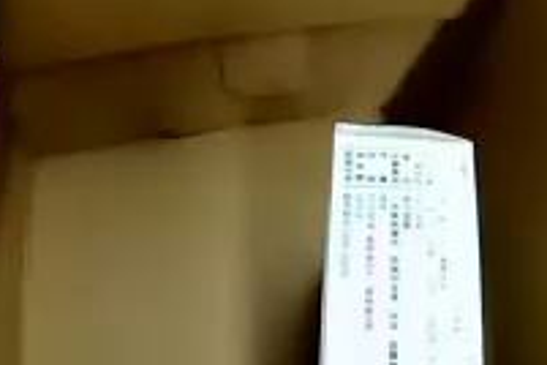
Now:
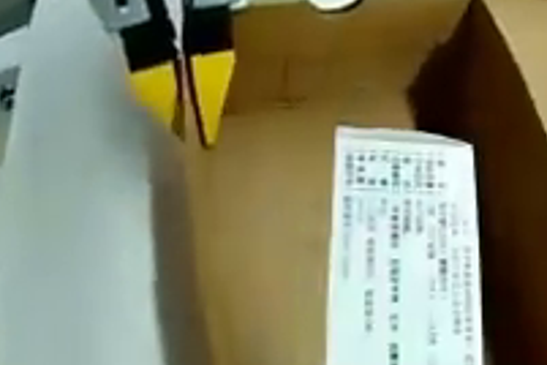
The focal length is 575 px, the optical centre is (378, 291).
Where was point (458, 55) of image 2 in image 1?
[474, 33]
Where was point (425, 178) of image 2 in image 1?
moved
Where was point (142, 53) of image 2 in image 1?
out of view
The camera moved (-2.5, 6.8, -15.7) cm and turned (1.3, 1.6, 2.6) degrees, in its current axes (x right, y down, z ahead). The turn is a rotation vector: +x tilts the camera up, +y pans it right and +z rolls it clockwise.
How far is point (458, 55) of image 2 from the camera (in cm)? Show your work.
Match in image 1: (474, 33)
Lens distortion: too large to triangulate
Depth by eye ≈ 30.7 cm
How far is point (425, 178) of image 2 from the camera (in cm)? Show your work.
Match in image 1: it moved, so can't triangulate
Depth by eye ≈ 10.7 cm
